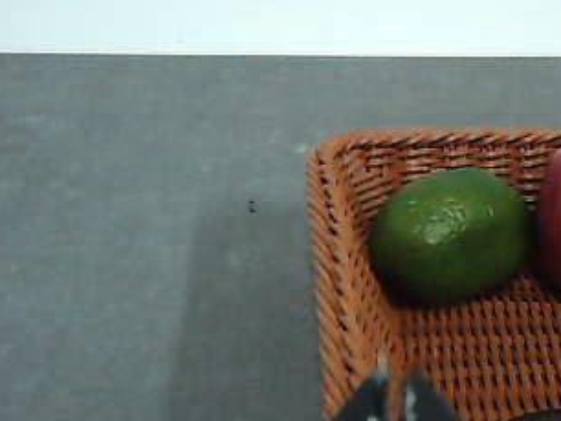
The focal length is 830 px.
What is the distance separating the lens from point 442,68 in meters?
0.71

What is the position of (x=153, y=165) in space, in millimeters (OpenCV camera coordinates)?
(-78, -28, 537)

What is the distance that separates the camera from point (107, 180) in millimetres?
521

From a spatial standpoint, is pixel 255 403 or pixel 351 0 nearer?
pixel 255 403

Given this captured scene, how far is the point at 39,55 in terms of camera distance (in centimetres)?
74.2

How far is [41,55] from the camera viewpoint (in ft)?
2.43

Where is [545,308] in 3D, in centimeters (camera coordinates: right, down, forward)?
(11.9, 4.5, 36.4)

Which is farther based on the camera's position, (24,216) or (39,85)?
(39,85)

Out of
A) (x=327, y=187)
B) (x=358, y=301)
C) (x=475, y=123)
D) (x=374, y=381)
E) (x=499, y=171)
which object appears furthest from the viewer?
(x=475, y=123)

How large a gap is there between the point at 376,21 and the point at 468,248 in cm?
41.8

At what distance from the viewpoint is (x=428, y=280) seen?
346 mm

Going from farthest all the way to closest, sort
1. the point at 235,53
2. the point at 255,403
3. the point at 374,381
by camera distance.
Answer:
the point at 235,53 > the point at 255,403 > the point at 374,381

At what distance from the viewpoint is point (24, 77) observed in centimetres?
69.1

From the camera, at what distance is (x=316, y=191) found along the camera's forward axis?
35.8 cm

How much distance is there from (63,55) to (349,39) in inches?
9.55

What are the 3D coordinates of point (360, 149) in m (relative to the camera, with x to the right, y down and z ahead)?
(0.039, -0.030, 0.409)

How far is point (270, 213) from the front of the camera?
1.566ft

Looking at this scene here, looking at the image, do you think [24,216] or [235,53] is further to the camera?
[235,53]

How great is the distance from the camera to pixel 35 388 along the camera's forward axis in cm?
35.1

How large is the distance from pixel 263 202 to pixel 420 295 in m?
0.16

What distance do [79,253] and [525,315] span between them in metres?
0.23

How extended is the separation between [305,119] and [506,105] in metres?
0.16

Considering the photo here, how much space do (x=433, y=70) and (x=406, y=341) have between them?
0.41 meters
